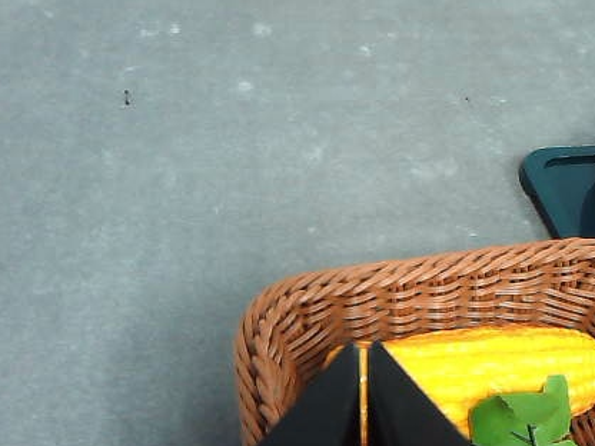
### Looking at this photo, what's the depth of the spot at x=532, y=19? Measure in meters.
0.555 meters

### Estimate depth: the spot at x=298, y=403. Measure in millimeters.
102 millimeters

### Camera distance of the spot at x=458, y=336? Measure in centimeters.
27.3 centimeters

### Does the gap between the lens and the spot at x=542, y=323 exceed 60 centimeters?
no

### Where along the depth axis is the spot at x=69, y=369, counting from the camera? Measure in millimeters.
323 millimeters

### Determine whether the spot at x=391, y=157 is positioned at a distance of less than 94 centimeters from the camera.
yes

